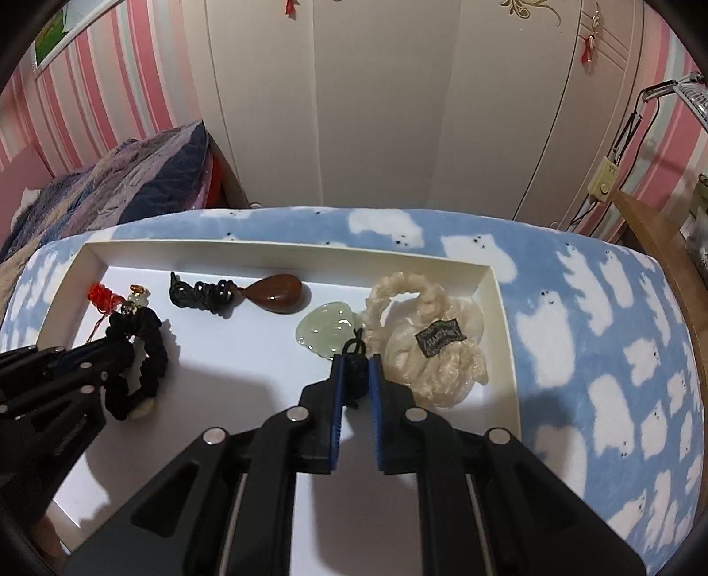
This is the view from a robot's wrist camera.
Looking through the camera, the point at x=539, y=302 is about 17 cm away.
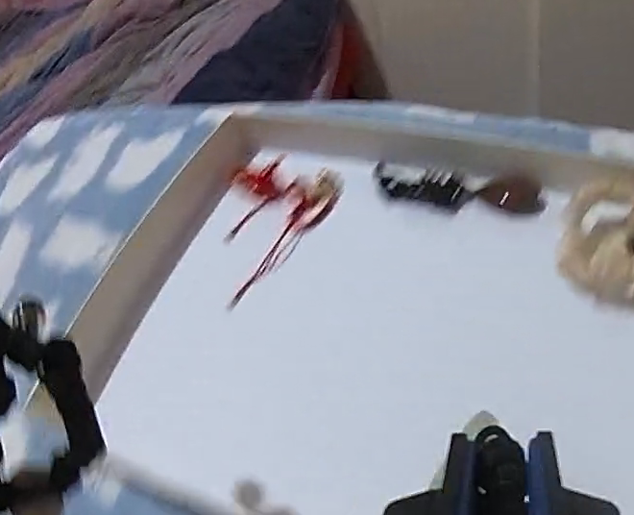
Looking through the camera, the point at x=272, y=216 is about 37 cm away.
